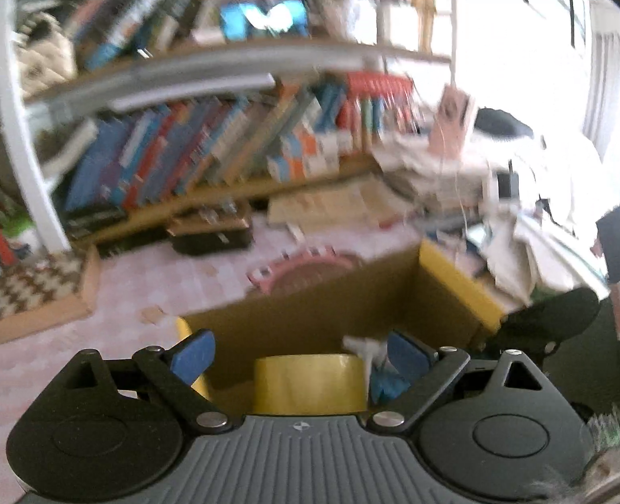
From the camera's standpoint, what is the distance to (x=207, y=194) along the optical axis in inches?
22.34

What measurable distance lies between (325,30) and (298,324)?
0.518 meters

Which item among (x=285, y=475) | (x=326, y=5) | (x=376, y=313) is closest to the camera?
(x=285, y=475)

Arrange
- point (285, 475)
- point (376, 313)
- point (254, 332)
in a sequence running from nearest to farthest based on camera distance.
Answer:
point (285, 475) → point (254, 332) → point (376, 313)

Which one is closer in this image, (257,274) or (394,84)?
(257,274)

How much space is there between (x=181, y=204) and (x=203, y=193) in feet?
0.181

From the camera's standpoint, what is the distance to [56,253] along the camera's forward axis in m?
0.402

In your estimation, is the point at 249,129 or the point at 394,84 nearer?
the point at 249,129

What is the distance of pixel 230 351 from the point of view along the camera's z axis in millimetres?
248

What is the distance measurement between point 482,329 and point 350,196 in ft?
1.400

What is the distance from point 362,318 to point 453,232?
0.303m

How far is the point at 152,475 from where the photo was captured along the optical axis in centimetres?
3.7

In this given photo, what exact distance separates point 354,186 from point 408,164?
0.135 meters

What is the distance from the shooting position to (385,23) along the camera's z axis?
469mm

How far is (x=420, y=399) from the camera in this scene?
6.5 centimetres

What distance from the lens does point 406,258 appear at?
284 millimetres

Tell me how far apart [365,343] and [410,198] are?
1.245 ft

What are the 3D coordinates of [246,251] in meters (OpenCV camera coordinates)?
(-0.102, -0.001, 0.479)

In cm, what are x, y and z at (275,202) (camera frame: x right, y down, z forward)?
(-6.8, -9.8, 58.8)

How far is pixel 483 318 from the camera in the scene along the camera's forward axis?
0.225 meters

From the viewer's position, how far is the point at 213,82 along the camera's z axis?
469mm

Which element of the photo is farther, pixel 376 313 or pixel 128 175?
pixel 128 175

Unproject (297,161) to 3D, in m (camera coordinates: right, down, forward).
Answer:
(-0.025, -0.186, 0.600)
